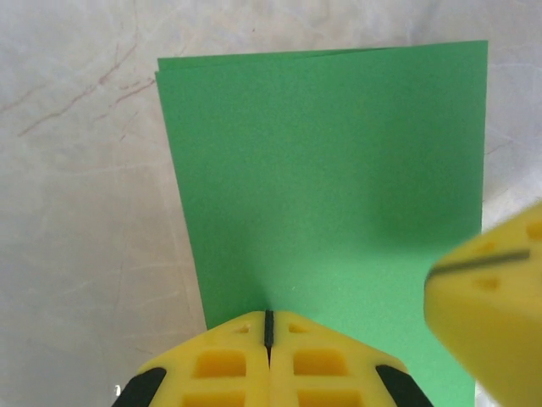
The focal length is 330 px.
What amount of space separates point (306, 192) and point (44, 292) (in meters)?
0.07

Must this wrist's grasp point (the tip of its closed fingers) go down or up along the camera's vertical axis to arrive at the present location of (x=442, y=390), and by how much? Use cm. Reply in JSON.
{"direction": "down", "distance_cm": 3.8}

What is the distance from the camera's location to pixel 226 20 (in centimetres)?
7.5

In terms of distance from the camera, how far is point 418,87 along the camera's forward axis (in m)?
0.10

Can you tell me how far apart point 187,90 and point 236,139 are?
0.052 feet

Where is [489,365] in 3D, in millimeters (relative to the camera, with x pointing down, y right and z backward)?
(34, 46, -68)

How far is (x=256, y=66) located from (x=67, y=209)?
0.174ft

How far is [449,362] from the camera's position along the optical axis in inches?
5.00

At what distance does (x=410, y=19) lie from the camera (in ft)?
0.31

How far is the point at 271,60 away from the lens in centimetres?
8.0

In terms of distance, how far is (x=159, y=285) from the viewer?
0.266 ft

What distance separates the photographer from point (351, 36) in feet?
0.29

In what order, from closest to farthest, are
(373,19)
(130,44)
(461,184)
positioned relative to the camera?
(130,44) → (373,19) → (461,184)

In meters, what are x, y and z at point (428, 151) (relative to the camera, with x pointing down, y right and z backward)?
(-0.017, 0.051, -0.104)

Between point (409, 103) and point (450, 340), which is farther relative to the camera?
point (409, 103)

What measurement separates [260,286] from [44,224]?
5.3 centimetres

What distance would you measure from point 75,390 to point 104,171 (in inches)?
2.08

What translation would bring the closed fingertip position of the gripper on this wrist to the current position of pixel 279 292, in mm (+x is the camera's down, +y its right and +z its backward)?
(-10, 3, -1)

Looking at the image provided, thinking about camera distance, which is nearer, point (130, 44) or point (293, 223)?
point (130, 44)

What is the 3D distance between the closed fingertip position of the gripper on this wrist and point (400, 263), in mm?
49

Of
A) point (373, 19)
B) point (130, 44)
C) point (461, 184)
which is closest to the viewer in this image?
point (130, 44)

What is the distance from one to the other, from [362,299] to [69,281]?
8.2cm

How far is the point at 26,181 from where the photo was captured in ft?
0.22

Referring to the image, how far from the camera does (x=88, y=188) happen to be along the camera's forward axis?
0.07 meters

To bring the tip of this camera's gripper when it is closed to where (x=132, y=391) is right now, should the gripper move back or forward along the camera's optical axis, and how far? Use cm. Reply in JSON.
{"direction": "back", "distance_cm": 3.7}

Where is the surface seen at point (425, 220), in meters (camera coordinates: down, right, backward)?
(0.005, 0.053, -0.110)

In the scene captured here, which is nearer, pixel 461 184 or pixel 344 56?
pixel 344 56
